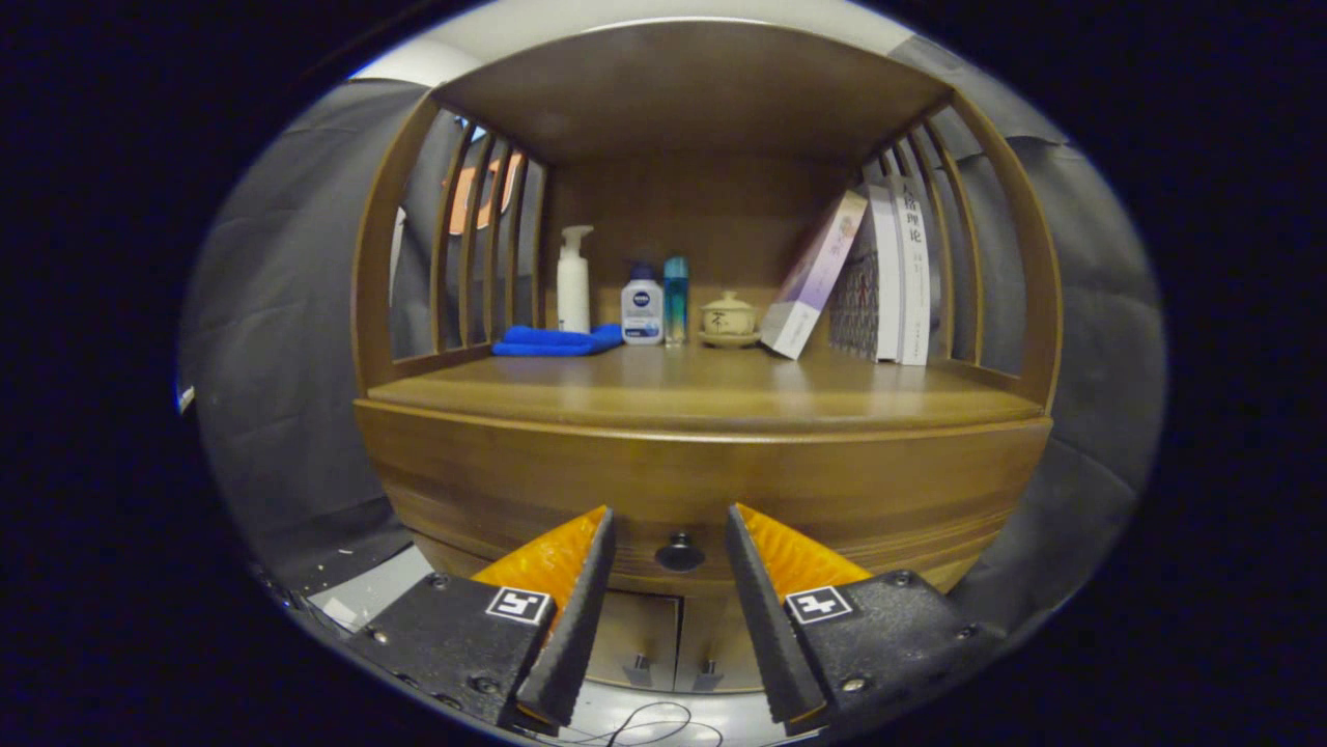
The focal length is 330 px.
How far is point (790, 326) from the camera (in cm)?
33.5
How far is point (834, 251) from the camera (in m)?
0.310
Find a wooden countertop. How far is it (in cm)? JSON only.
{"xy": [705, 390], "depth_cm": 21.0}
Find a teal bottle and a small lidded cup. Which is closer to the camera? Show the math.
Teal bottle: pixel (675, 300), depth ≈ 45.6 cm
Small lidded cup: pixel (728, 314), depth ≈ 41.0 cm
Comparison: 41.0 < 45.6
Closer: small lidded cup
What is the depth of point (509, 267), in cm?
40.8
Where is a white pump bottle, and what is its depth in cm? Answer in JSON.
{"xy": [573, 281], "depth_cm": 43.2}
